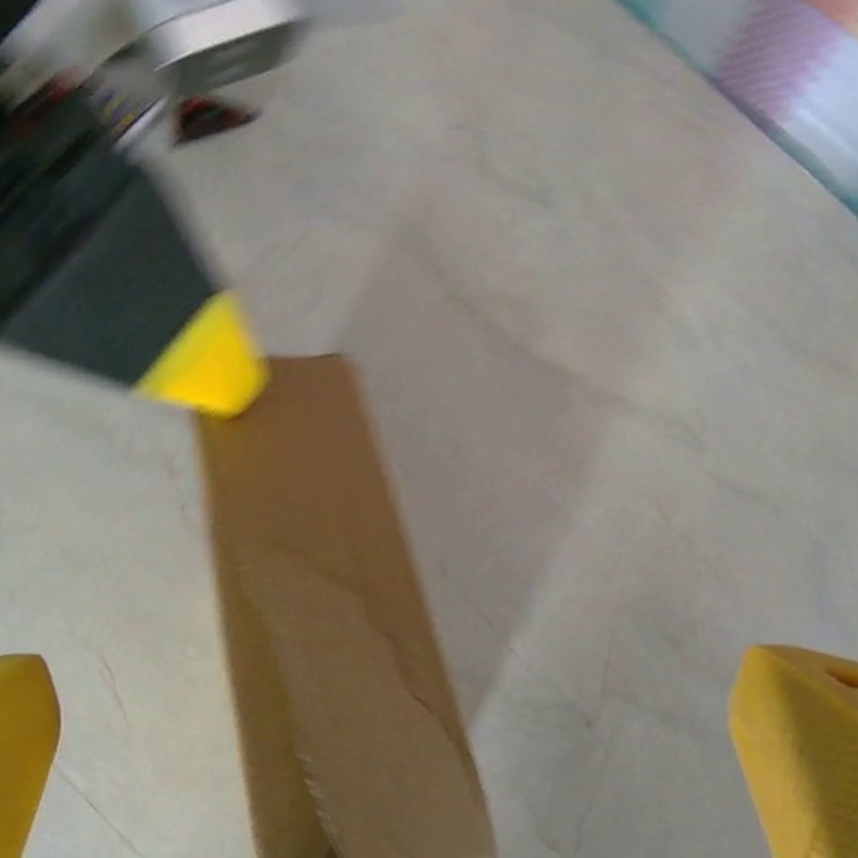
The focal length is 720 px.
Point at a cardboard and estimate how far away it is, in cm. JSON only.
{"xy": [360, 767], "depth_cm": 16.1}
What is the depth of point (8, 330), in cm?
16.5
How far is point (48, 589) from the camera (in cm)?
33.3
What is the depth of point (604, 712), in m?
0.335
